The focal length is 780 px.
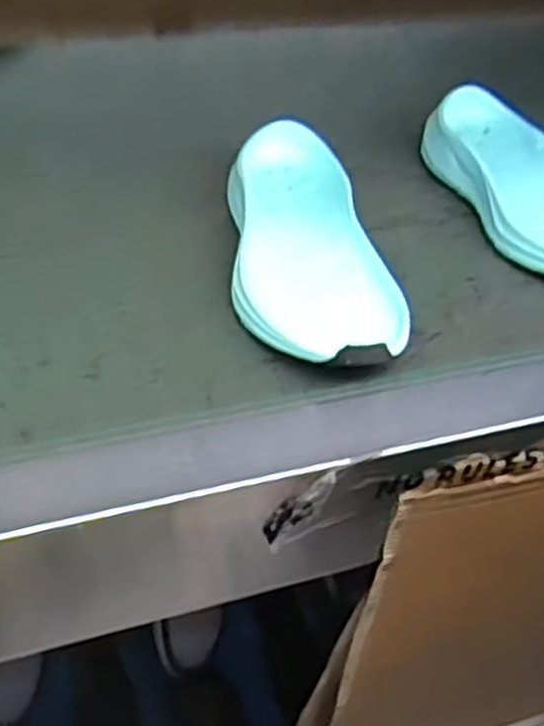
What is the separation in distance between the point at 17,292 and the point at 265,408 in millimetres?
148

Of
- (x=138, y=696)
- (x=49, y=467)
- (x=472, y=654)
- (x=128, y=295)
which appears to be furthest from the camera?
(x=472, y=654)

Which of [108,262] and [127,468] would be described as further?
[108,262]

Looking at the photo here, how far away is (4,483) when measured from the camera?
0.314 meters

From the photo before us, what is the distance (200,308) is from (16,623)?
0.439 metres

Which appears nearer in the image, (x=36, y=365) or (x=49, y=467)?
(x=49, y=467)

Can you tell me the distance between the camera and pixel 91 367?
1.238 ft

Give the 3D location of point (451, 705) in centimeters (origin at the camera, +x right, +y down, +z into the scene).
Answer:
(20.1, 38.7, 88.0)

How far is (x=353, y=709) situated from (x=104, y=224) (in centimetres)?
65.4

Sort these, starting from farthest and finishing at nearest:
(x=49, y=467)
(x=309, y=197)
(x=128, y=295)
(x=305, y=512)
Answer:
(x=309, y=197), (x=128, y=295), (x=305, y=512), (x=49, y=467)

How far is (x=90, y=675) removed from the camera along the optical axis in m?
0.707

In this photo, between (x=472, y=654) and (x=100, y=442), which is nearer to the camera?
(x=100, y=442)

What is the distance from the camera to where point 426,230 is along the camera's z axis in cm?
52.5

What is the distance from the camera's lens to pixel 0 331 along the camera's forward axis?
386mm

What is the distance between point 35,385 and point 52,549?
0.409 metres

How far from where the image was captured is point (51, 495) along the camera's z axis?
0.309m

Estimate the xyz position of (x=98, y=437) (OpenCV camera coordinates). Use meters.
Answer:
(-0.078, 0.033, 0.343)

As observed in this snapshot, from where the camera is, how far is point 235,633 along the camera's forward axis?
75.6 centimetres

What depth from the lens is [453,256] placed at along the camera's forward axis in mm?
506

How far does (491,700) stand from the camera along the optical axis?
34.34 inches

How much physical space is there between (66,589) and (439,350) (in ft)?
1.535

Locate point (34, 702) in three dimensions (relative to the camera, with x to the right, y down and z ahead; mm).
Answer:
(-218, 312, 686)

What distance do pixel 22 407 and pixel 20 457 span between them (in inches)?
1.29
